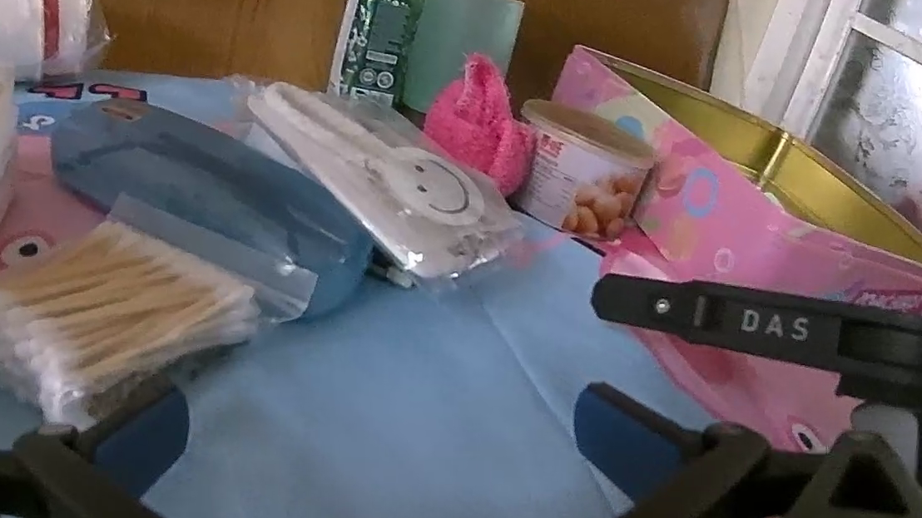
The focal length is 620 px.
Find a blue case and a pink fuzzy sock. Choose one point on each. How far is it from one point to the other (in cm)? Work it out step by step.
Blue case: pixel (113, 149), depth ≈ 22.3 cm
Pink fuzzy sock: pixel (468, 118), depth ≈ 30.8 cm
Difference in the image plane ≈ 15.0 cm
Depth difference = 30.8 - 22.3 = 8.5 cm
Distance = √(difference in the image plane² + depth difference²) = √(15.0² + 8.5²) = 17.2 cm
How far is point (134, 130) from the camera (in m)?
0.23
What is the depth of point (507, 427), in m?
0.19
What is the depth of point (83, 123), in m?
0.23
